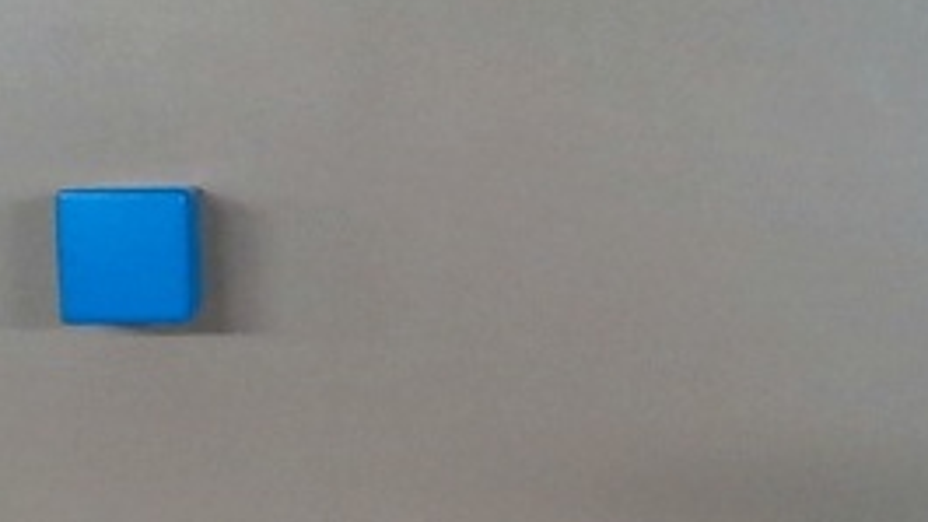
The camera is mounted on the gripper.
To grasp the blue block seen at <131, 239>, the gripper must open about 5.3 centimeters.
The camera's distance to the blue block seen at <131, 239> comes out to 50.4 centimeters.
